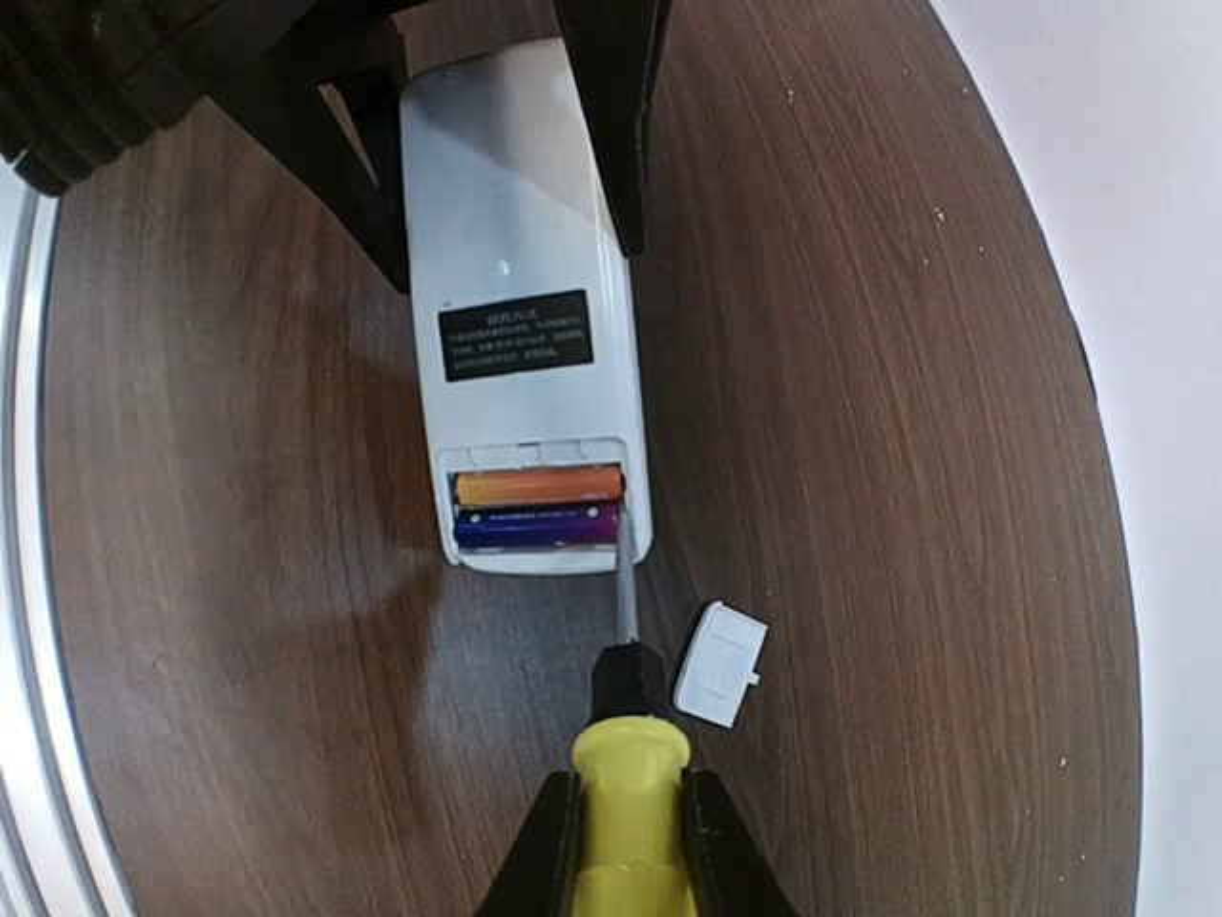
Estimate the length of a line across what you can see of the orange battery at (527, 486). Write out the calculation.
Actual size ≈ 4.2 cm
Endpoints: (455, 490), (621, 482)
Size in the image = √((621 - 455)² + (490 - 482)²) = 166 px
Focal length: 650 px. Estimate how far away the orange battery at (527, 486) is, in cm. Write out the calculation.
Depth = focal length × actual size / size in the image = 650 × 4.2 / 166 = 16.4 cm
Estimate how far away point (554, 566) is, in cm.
16.2
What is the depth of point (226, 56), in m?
0.040
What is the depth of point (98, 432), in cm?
18.8
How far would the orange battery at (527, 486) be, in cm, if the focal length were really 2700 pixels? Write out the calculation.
Depth = focal length × actual size / size in the image = 2700 × 4.2 / 166 = 68.3 cm
